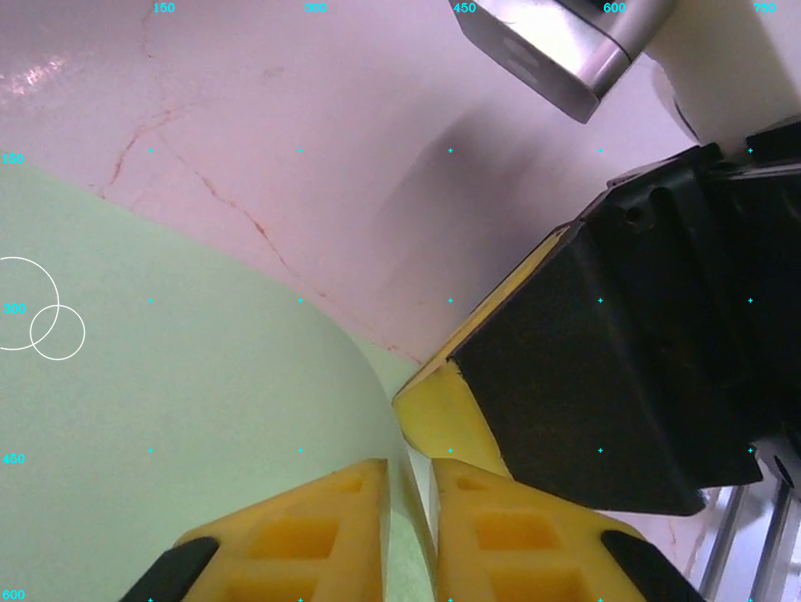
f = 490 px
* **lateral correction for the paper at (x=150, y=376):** Left
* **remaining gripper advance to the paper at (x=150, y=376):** 22 millimeters
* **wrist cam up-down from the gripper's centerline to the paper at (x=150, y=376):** Up: 9 millimeters
